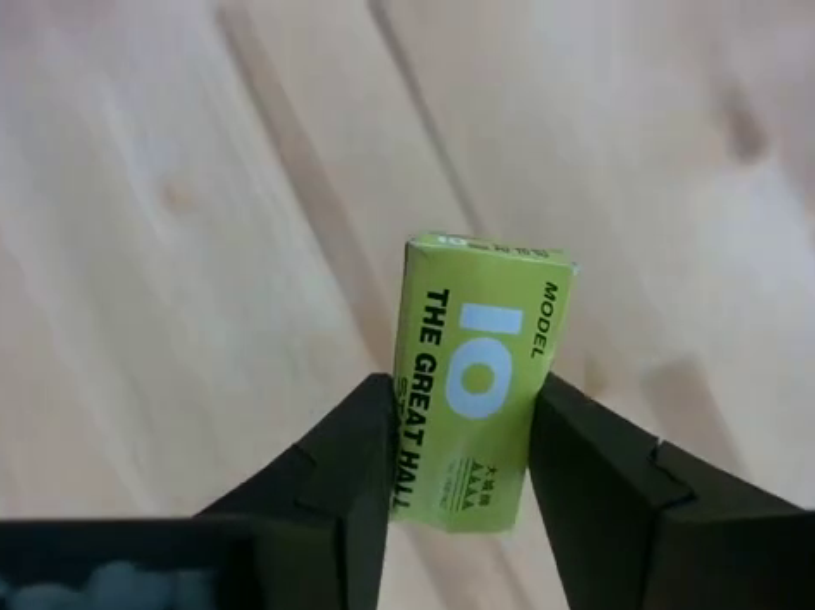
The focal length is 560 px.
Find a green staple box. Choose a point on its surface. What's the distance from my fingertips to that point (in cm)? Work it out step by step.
Where the fingertips would meet: pixel (470, 405), depth ≈ 10.9 cm
Green staple box: pixel (485, 290), depth ≈ 8.9 cm
Ahead = object depth − fingertip depth = 8.9 − 10.9 = -2.0 cm
Right of the fingertips ≈ 0.0 cm
Down from the fingertips ≈ -2.2 cm
Distance = √(ahead² + right² + down²) = √((-2.0)² + 0.0² + (-2.2)²) = 3.0 cm
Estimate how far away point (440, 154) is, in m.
0.164
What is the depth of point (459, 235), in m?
0.164
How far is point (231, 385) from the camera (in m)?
0.168
